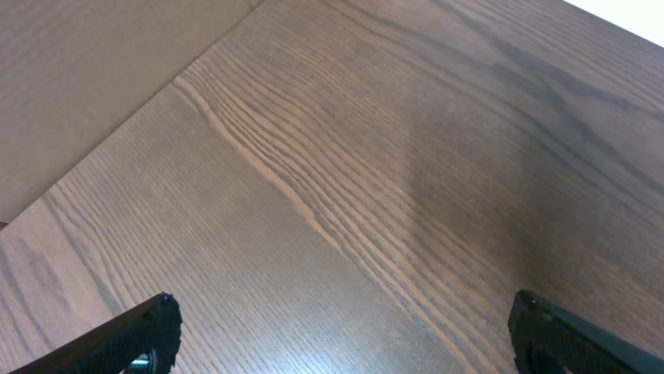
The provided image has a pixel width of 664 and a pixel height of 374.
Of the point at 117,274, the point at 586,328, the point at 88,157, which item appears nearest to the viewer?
the point at 586,328

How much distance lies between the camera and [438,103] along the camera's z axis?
13.51 inches

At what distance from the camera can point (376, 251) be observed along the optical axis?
0.998ft

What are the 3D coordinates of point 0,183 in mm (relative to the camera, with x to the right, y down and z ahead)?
(-343, -3, 361)

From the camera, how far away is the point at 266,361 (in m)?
0.289

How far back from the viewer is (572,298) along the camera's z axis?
0.265 m

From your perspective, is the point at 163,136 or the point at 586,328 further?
the point at 163,136

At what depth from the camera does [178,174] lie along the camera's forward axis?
14.54 inches

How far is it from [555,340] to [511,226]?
9.70 inches

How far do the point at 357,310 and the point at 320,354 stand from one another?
0.152 feet

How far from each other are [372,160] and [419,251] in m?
0.097

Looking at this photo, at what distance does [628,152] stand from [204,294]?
39.8cm

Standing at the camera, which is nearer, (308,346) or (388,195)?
(308,346)

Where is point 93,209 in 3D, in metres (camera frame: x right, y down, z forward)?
(-0.257, 0.024, 0.373)

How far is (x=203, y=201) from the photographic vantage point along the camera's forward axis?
352 millimetres

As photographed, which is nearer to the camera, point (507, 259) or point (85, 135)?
point (507, 259)

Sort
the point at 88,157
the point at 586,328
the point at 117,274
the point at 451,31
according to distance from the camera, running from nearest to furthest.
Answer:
the point at 586,328
the point at 117,274
the point at 451,31
the point at 88,157

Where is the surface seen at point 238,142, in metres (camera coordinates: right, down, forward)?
(-0.099, -0.048, 0.369)

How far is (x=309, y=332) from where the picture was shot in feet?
0.954

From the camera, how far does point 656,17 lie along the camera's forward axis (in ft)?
1.088

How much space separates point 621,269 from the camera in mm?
266

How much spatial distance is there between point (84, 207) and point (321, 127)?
0.890 ft

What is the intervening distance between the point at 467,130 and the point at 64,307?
42.8 cm
